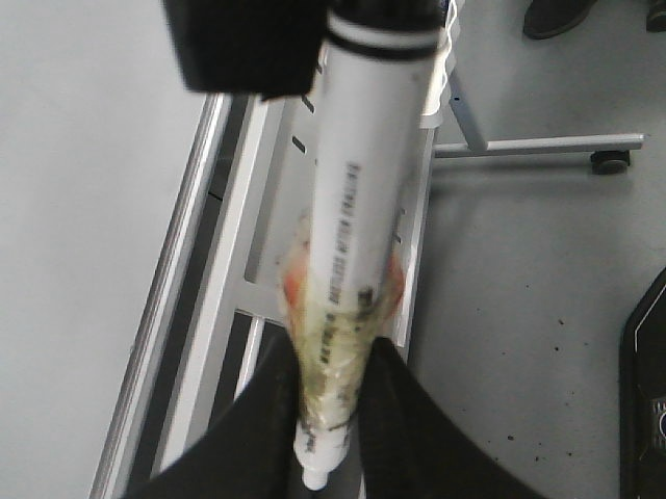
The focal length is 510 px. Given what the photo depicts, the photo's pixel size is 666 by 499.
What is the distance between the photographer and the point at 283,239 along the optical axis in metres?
0.413

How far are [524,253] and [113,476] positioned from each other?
2.944 ft

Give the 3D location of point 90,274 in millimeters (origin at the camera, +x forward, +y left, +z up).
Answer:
(253, 119, -23)

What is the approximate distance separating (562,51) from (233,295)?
1.074 m

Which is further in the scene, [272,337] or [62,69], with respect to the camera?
[272,337]

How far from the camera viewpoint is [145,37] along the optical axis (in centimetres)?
28.2

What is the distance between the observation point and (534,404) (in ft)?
2.979

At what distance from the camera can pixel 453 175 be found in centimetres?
114.5

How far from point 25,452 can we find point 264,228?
207mm

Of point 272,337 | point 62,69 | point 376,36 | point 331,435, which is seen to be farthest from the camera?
point 272,337

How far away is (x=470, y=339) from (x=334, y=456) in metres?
0.931

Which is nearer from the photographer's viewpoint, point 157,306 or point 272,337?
point 157,306

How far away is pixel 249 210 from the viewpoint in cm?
35.9

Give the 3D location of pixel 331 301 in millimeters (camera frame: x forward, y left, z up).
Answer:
(93, 0, -13)

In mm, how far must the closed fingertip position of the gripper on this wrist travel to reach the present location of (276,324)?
293

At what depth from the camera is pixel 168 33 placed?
0.298 meters

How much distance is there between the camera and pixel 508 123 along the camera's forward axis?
1137 millimetres

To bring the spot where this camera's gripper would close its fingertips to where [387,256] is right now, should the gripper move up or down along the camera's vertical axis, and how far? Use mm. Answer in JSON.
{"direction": "up", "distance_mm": 28}

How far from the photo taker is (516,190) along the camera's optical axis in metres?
1.067

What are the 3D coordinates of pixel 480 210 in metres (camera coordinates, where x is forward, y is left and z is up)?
(1.087, -0.310, 0.039)

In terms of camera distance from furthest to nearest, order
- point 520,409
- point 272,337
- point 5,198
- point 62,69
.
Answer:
1. point 520,409
2. point 272,337
3. point 62,69
4. point 5,198

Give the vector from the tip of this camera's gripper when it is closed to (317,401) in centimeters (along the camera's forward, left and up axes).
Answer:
(-0.7, 0.3, -0.4)

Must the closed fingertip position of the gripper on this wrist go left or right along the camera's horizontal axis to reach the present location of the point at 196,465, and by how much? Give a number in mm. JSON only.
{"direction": "left", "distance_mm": 17}

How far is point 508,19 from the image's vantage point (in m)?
1.235

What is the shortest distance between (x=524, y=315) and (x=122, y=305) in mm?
852

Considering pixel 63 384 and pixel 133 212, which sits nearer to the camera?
pixel 63 384
